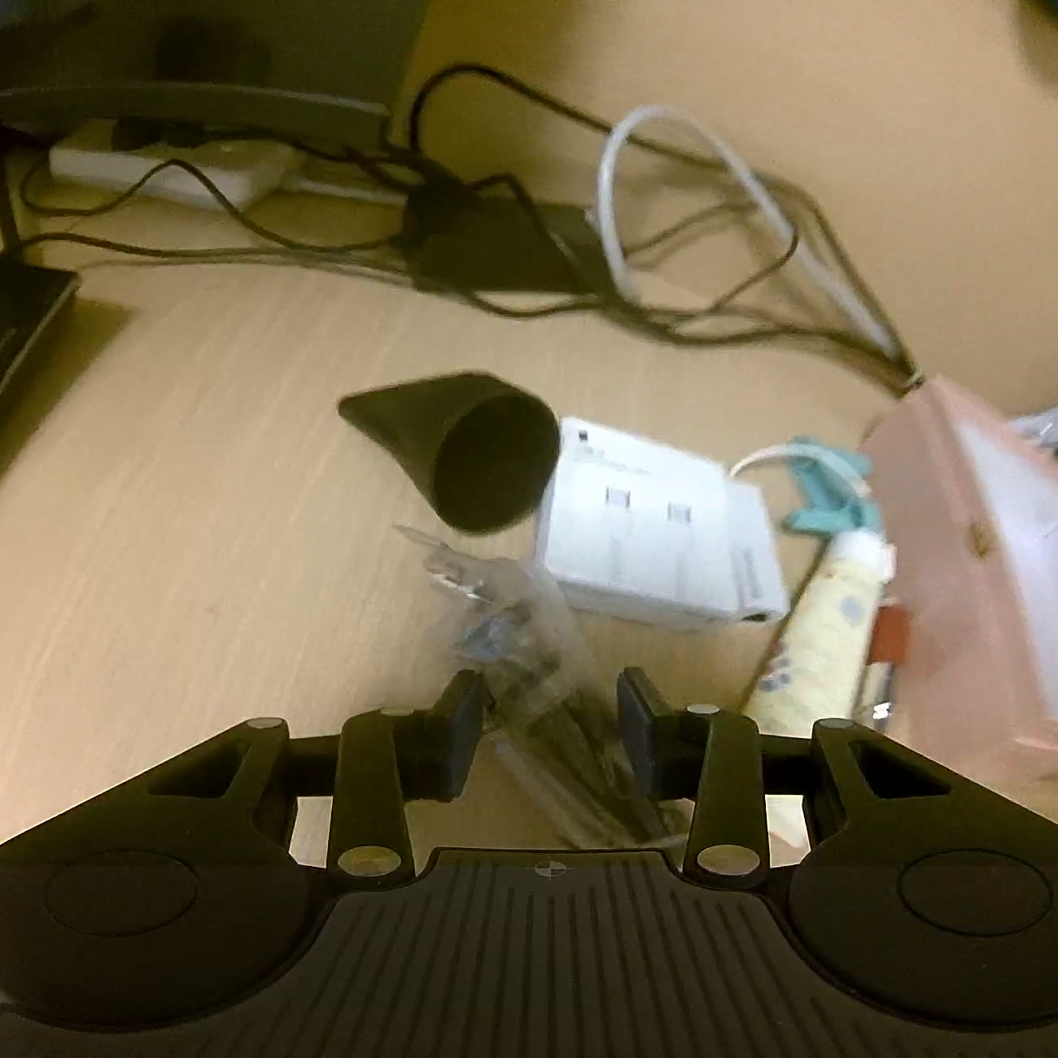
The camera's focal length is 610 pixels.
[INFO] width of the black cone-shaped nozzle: 61mm
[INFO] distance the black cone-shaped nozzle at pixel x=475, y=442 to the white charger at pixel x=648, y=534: 67mm
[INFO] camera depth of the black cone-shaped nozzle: 200mm
